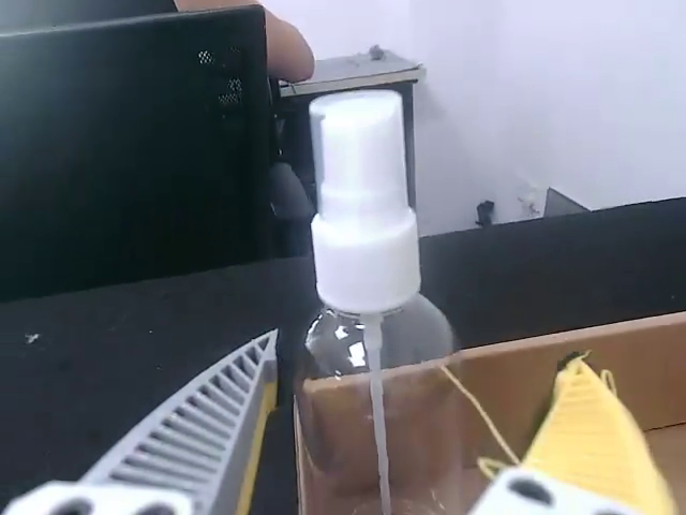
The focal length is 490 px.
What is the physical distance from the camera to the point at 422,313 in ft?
0.37

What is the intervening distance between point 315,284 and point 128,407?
0.14m

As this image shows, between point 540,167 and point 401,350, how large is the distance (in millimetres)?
1446

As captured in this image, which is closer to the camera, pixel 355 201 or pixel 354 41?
pixel 355 201

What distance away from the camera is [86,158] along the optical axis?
507 mm

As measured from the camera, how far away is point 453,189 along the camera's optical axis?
6.105 feet

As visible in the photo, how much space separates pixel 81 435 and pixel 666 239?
385mm

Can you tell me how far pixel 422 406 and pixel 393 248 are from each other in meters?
0.04

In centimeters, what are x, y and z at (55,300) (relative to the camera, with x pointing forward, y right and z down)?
(35.8, -20.2, 3.6)

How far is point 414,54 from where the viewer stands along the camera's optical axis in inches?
69.71

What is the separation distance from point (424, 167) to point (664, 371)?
1.76m

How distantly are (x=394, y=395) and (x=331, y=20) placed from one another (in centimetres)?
185.7

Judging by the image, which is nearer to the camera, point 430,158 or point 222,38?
point 222,38

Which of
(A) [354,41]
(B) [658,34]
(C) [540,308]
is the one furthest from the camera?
(A) [354,41]

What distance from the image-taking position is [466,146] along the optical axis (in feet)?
5.78

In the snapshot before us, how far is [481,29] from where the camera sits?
155.3 cm

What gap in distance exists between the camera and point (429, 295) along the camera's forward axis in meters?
0.32

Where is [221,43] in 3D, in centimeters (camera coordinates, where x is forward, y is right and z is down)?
(49.0, -11.0, -20.8)

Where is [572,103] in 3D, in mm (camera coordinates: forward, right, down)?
(1188, 587, -358)

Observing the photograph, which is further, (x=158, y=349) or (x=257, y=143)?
(x=257, y=143)

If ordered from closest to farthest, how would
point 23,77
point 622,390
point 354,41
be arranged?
point 622,390
point 23,77
point 354,41

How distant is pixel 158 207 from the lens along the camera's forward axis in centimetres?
55.7

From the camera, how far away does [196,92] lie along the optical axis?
1.661ft
